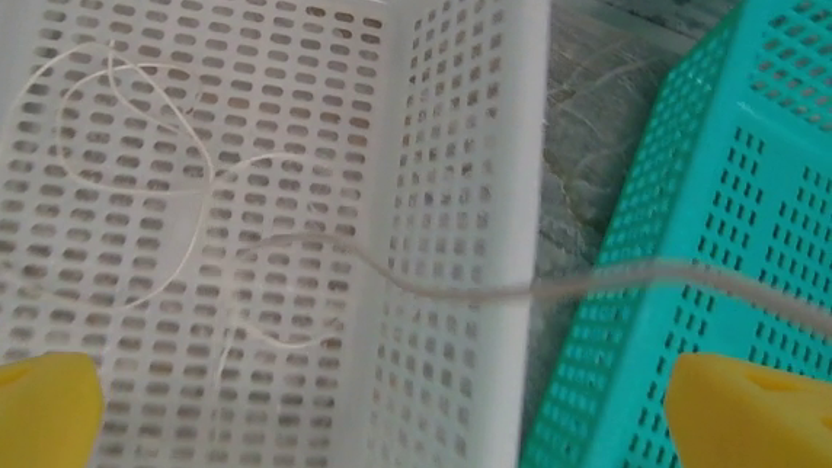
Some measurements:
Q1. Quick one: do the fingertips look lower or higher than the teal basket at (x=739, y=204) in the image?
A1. Lower

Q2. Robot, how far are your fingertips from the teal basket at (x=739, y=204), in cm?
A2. Around 33.5 cm

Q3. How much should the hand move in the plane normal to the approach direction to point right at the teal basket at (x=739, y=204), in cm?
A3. 21.9 cm right; 9.4 cm down

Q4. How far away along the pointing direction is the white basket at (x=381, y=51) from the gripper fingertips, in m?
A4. Around 0.238 m

